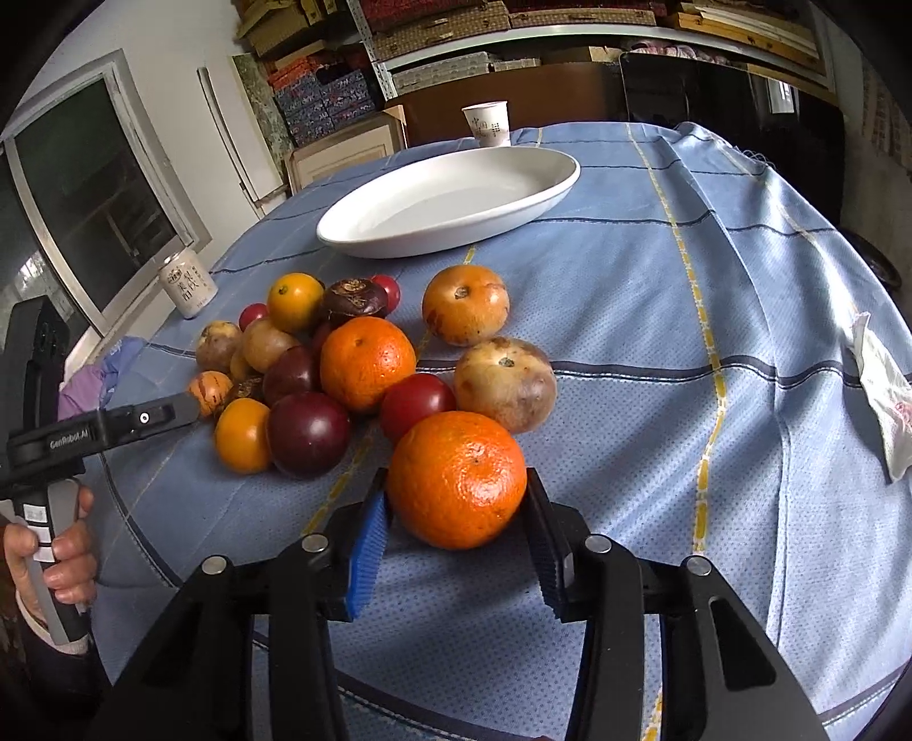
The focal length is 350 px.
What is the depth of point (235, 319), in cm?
31.4
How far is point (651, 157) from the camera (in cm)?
33.9
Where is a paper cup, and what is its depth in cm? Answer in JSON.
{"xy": [489, 122], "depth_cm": 42.7}
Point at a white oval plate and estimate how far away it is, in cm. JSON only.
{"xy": [454, 199], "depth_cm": 33.2}
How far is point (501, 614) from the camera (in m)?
0.097
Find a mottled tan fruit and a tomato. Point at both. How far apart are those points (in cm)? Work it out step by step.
Mottled tan fruit: pixel (505, 379), depth ≈ 12.6 cm
Tomato: pixel (422, 394), depth ≈ 13.8 cm
Difference across the image ≈ 3.2 cm
Depth difference = 13.8 - 12.6 = 1.2 cm
Distance = √(difference across the image² + depth difference²) = √(3.2² + 1.2²) = 3.4 cm
